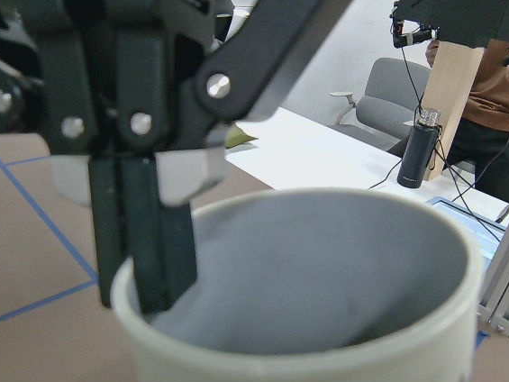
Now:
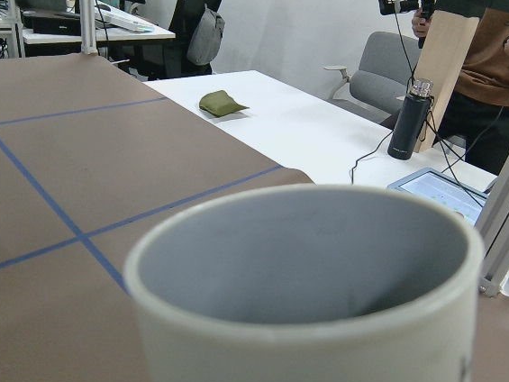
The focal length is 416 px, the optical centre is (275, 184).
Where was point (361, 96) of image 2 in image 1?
[368, 121]
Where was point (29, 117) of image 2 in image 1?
[44, 155]
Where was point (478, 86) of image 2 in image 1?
[486, 113]
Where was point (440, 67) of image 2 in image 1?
[447, 96]
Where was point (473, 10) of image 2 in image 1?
[478, 40]
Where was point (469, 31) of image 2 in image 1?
[475, 60]
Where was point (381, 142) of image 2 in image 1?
[390, 171]
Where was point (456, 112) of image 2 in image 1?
[464, 138]
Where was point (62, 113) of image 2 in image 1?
hidden
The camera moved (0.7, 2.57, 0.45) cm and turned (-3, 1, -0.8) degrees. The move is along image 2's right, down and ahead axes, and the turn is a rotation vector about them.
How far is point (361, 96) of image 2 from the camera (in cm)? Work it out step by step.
Match in image 1: (368, 121)
Lens distortion: small
With the camera's turn undone = (368, 121) rotated by (3, -1, 0.8) degrees = (362, 100)
Shift in y = 100 − 96 = 4 px, too small to triangulate
Depth ≈ 253.1 cm
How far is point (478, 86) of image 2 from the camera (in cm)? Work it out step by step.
Match in image 1: (486, 113)
Lens distortion: small
With the camera's turn undone = (486, 113) rotated by (3, -1, 0.8) degrees = (480, 94)
Shift in y = 94 − 86 = 8 px, too small to triangulate
Depth ≈ 145.8 cm
